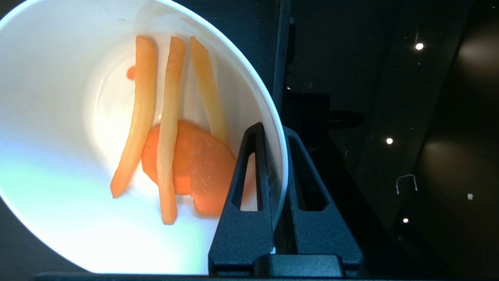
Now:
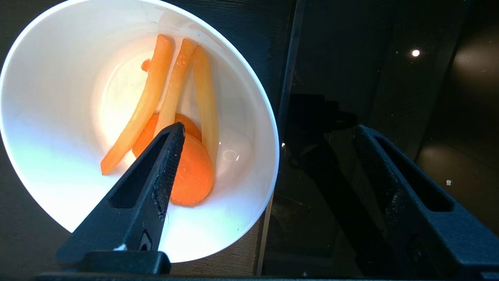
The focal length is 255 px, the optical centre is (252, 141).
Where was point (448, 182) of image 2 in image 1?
[469, 196]
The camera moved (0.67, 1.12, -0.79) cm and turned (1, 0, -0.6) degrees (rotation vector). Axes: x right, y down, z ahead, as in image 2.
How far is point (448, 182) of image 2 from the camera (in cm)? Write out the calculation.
In image 1: (469, 196)
Lens distortion: small
Without the rotation = (469, 196) rotated by (-1, 0, 0.6) degrees = (469, 203)
Disparity in x = 469 − 448 = 21 px
Pixels from centre = 469 − 252 = 217 px
Depth = (focal length × move right − pixels from centre × move ahead) / disparity = (255 × 0.67 − 217 × (-0.79)) / 21 = (170.85 − (-171.43)) / 21 = 342.28 / 21 = 16.3 cm
